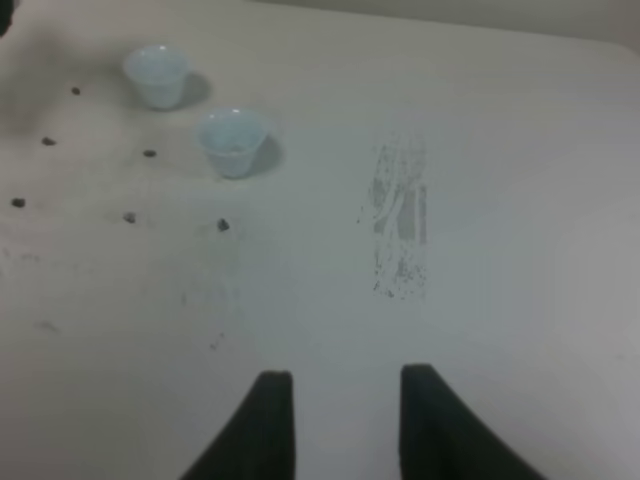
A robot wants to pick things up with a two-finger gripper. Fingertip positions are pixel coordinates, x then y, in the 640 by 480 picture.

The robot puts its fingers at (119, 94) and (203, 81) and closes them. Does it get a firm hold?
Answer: Yes

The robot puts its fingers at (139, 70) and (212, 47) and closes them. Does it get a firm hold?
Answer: No

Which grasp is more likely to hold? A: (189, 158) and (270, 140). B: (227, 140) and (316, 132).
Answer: A

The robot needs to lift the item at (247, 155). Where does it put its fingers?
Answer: [[185, 157], [278, 148]]

